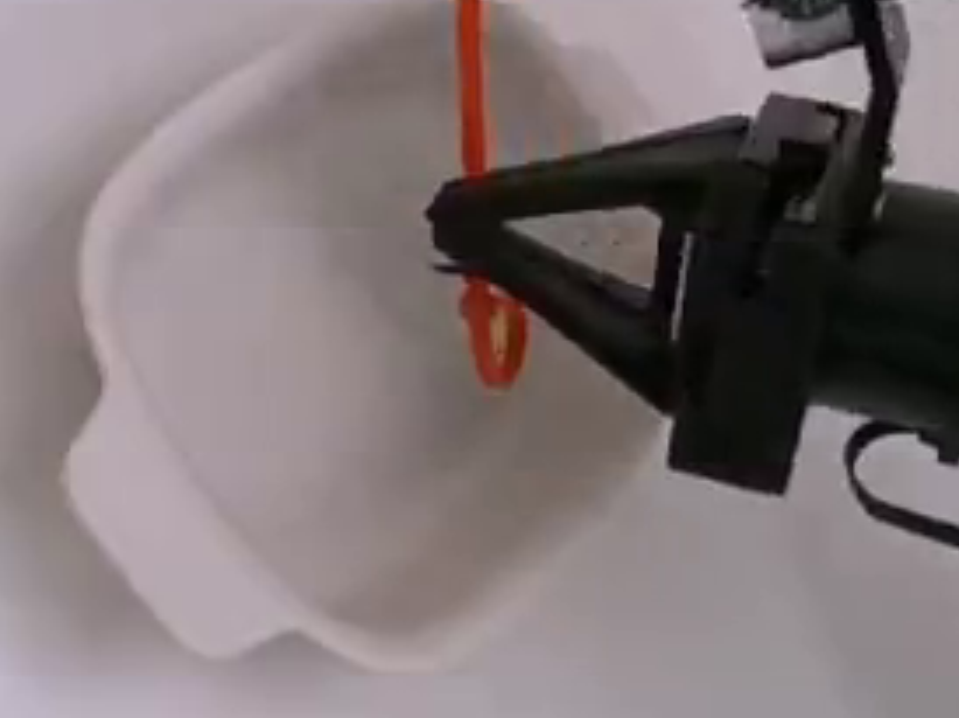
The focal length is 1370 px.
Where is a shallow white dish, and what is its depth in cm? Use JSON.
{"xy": [292, 460], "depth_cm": 35.8}
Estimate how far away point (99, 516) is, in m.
0.27
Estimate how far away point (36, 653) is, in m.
0.30
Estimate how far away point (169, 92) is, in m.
0.37
